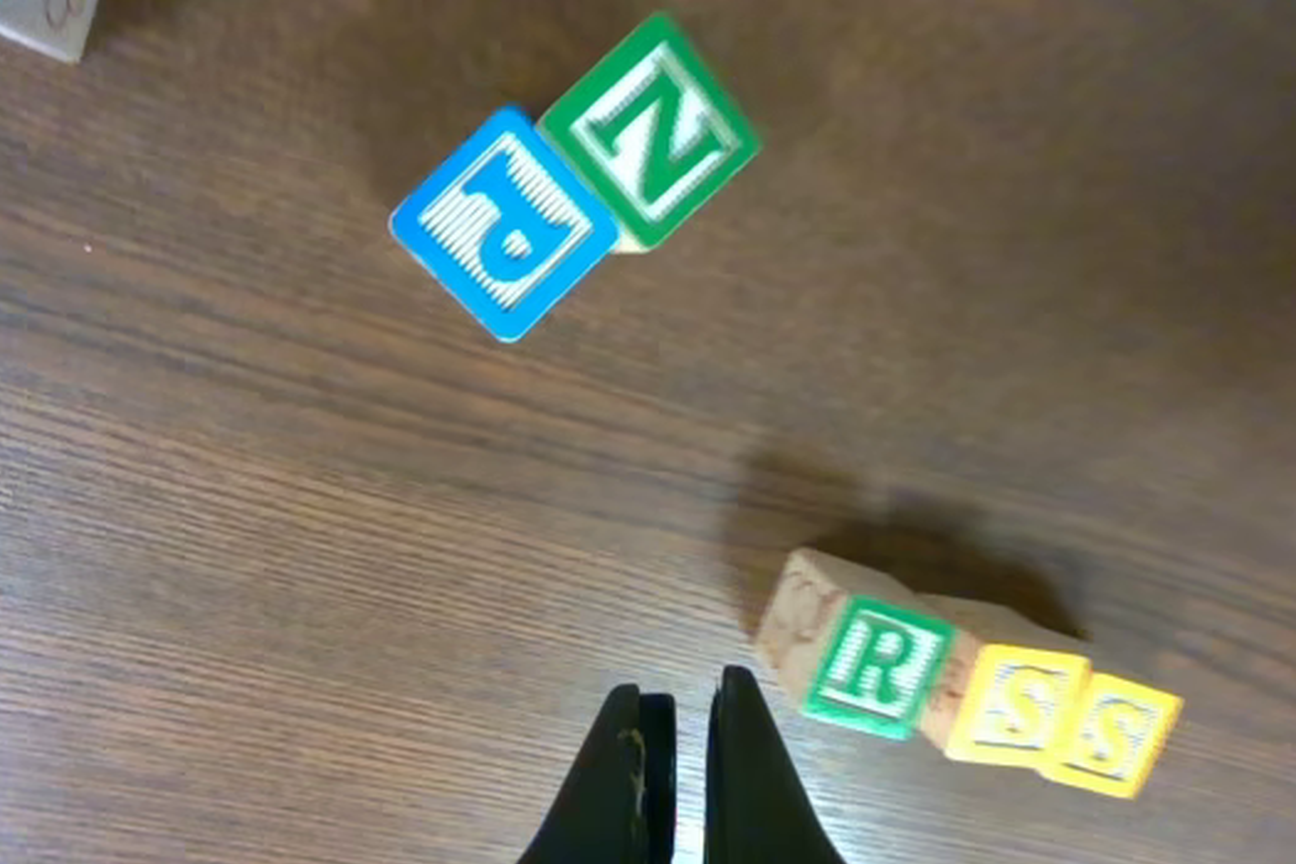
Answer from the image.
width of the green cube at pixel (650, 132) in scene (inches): 1.2
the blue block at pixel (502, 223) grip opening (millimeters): 30
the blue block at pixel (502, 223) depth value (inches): 5.5
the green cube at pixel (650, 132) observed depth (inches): 5.6
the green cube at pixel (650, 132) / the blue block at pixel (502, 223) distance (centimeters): 3.1
